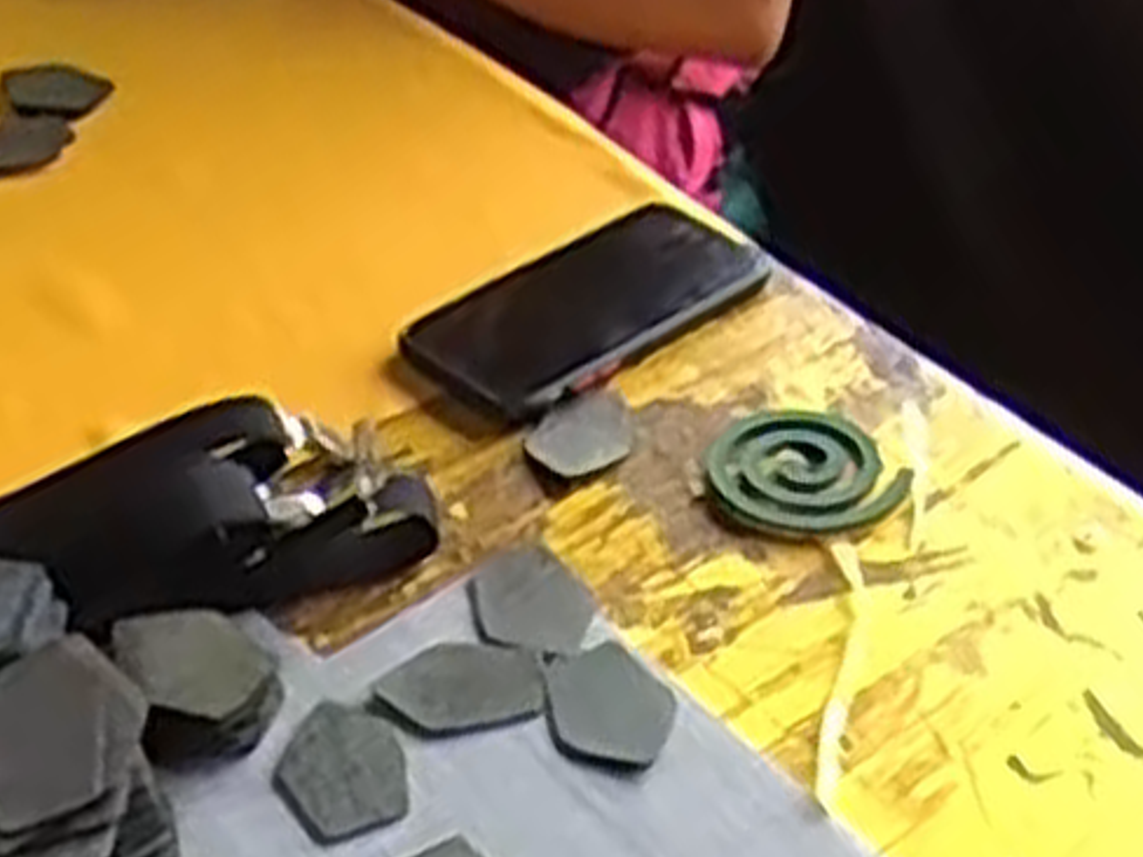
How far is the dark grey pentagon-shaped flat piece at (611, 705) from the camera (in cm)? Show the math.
Opposite edges: (546, 705), (677, 705)
Physical size parallel to the image plane ≈ 4.3 cm
Size in the image = 677 − 546 = 131 px
Focal length ≈ 1840 px
Depth = focal length × physical size ÷ size in the image = 1840 × 4.3 ÷ 131 = 60.4 cm
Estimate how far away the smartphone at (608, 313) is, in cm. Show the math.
Opposite edges: (438, 386), (733, 239)
Physical size parallel to the image plane ≈ 13.9 cm
Size in the image = √((733 − 438)² + (386 − 239)²) = 330 px
Depth = focal length × physical size ÷ size in the image = 1840 × 13.9 ÷ 330 = 77.5 cm
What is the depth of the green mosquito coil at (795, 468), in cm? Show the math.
Opposite edges: (701, 472), (913, 473)
Physical size parallel to the image plane ≈ 8.1 cm
Size in the image = √((913 − 701)² + (473 − 472)²) = 212 px
Depth = focal length × physical size ÷ size in the image = 1840 × 8.1 ÷ 212 = 70.3 cm
